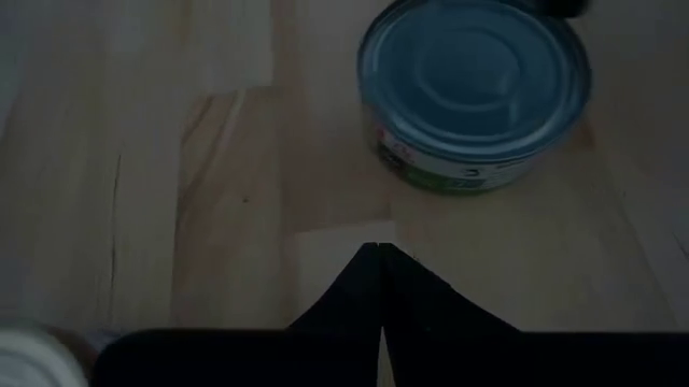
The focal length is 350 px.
The actual distance between the spot at x=34, y=197 and the spot at x=140, y=242 is close to 6 centimeters.
Measured from the camera, the spot at x=140, y=242 is 15 centimeters away.
The distance from the camera to the spot at x=586, y=92 is 12 centimeters.
Measured from the camera, the spot at x=349, y=192 is 15 centimeters away.
The distance between the lens and the spot at x=146, y=130 is 17 centimeters.
Looking at the spot at x=34, y=197 and the spot at x=547, y=55, the camera sits closer to the spot at x=547, y=55.
The spot at x=543, y=243 sits 14 centimeters from the camera.
